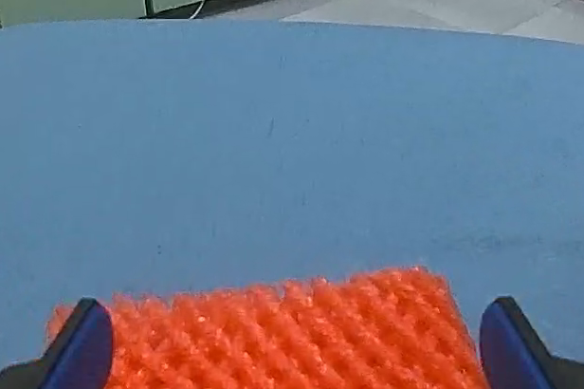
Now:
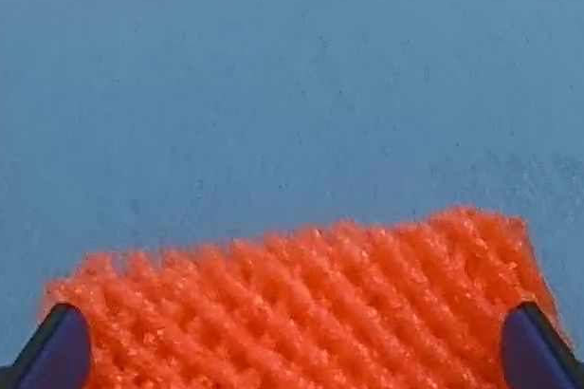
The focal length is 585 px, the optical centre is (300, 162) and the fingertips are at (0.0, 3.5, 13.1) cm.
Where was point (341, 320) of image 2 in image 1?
[288, 355]
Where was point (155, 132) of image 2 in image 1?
[136, 216]
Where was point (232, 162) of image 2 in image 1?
[201, 239]
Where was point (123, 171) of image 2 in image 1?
[108, 248]
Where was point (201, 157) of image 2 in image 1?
[175, 235]
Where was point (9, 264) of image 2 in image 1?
[10, 323]
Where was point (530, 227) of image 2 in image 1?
[452, 284]
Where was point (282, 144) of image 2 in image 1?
[243, 223]
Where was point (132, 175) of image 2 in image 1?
[115, 251]
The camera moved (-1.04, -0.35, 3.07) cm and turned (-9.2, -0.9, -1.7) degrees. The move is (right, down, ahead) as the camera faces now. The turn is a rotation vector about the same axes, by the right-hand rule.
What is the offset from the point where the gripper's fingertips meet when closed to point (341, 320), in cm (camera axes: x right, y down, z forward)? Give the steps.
Match in image 1: (288, 355)
Lens distortion: too large to triangulate
Depth by eye: about 11.9 cm
Right of the camera = (x - centre x) * depth / focal length = (341 - 300) * 11.9 / 585 = 0.8 cm
Down from the camera = (y - centre y) * depth / focal length = (320 - 162) * 11.9 / 585 = 3.2 cm
From the fingertips = (right, down, depth) - fingertips = (0.8, 3.2, 11.9) - (0.0, 3.5, 13.1) = (0.8, -0.3, -1.2) cm
Between the fingers? yes
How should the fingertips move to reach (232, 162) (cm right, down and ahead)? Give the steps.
Match in image 1: (201, 239)
Lens distortion: too large to triangulate
Depth by eye: about 18.9 cm
Right of the camera = (x - centre x) * depth / focal length = (232 - 300) * 18.9 / 585 = -2.2 cm
Down from the camera = (y - centre y) * depth / focal length = (162 - 162) * 18.9 / 585 = 0.0 cm
From the fingertips = (right, down, depth) - fingertips = (-2.2, 0.0, 18.9) - (0.0, 3.5, 13.1) = (-2.2, -3.5, 5.8) cm
Between the fingers? no
